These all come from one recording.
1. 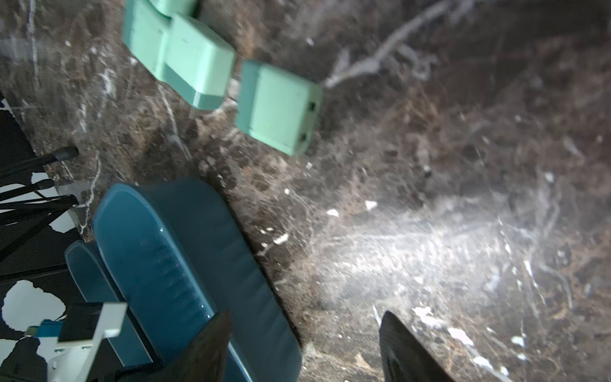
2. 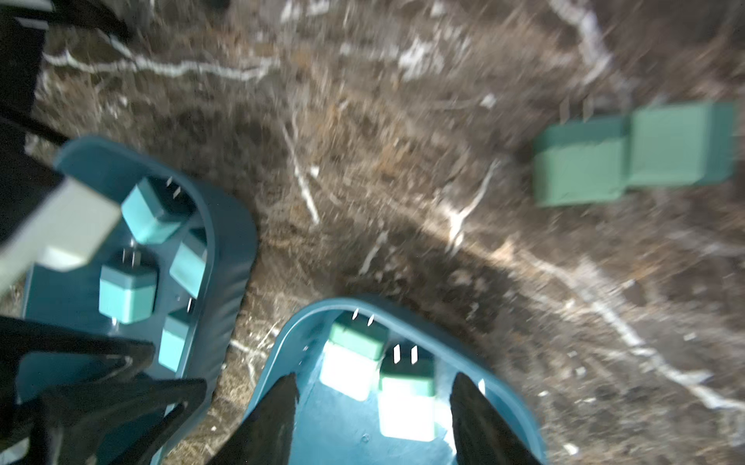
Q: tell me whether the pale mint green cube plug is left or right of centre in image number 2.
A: left
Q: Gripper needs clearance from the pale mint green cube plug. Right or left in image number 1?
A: right
